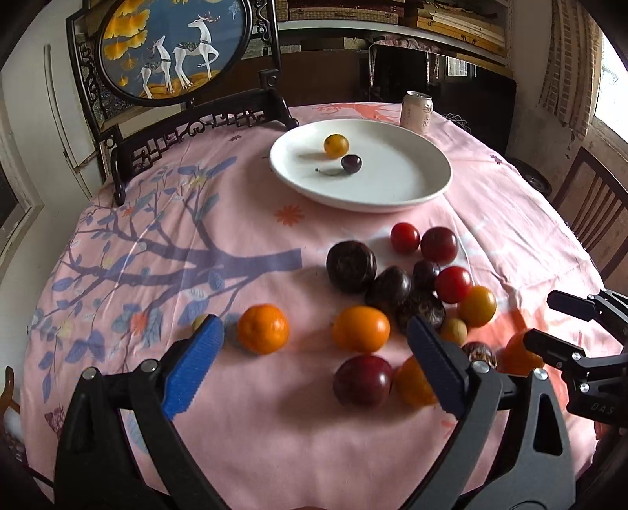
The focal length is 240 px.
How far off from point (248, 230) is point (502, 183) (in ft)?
1.358

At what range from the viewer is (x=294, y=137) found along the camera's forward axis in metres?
0.359

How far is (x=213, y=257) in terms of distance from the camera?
0.235 meters

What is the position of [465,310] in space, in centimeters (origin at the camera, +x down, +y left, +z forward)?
(4.9, -12.2, 16.3)

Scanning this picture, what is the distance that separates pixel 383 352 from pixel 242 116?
49.9 centimetres

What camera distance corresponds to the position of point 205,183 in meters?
0.326

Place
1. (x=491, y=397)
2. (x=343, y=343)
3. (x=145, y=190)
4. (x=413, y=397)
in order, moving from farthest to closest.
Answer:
1. (x=145, y=190)
2. (x=343, y=343)
3. (x=413, y=397)
4. (x=491, y=397)

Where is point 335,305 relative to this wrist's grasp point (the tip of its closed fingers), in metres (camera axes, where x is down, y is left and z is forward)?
(0.013, -0.018, 0.067)

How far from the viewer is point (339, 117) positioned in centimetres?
50.5

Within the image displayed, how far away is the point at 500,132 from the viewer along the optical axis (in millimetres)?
1069

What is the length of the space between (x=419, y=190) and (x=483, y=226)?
99 millimetres

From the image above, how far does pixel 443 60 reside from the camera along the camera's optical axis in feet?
5.606

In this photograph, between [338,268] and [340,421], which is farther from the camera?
[338,268]

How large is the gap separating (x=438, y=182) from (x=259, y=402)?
31.4cm

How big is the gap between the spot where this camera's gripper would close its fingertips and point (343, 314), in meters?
0.043

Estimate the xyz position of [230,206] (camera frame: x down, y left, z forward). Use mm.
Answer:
(-52, 103, 282)

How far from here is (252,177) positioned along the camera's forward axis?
321mm

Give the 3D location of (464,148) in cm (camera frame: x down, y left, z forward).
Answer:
(-19.9, -29.8, 38.2)

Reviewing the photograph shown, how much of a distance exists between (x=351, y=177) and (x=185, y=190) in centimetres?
24.8

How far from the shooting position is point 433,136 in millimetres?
435

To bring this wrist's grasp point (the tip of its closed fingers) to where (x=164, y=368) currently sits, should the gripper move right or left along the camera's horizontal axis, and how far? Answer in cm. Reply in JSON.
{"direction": "left", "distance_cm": 5.3}

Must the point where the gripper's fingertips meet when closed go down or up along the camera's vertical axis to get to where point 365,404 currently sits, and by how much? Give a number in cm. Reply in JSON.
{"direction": "down", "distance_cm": 5.8}

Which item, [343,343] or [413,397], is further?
[343,343]

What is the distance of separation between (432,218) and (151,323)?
32.6 centimetres

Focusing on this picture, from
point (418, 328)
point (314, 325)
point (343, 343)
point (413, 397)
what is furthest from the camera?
point (314, 325)

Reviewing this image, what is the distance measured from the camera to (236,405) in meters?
0.142

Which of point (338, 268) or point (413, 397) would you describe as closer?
point (413, 397)
